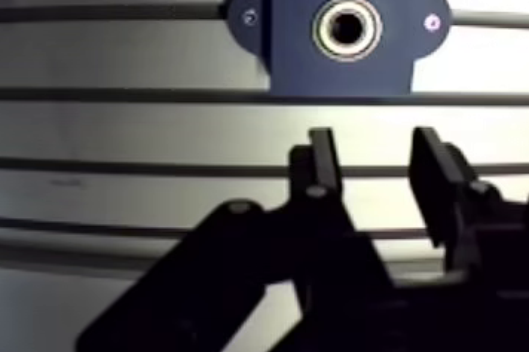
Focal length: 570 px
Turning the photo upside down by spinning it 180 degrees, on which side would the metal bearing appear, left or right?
Left.
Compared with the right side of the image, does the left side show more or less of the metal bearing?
Less.
